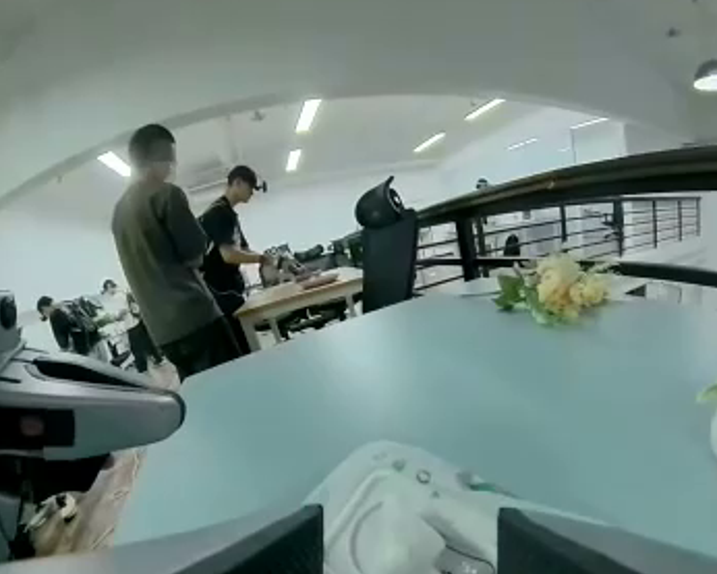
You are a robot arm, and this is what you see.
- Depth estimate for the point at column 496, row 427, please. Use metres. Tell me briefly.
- It's about 0.22 metres away.
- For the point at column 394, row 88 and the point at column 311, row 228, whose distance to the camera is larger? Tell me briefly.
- It's the point at column 311, row 228.
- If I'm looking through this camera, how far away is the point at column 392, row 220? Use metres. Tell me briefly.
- 1.25 metres from the camera.
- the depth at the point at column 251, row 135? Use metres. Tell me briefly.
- 4.93 metres or so.
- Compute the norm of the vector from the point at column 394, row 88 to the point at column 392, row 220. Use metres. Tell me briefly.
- Just about 1.92 metres.
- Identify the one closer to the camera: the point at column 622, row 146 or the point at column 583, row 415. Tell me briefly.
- The point at column 583, row 415 is nearer the lens.
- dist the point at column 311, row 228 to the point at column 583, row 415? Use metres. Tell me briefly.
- My estimate is 5.99 metres.
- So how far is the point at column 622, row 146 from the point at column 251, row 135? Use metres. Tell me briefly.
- 5.68 metres
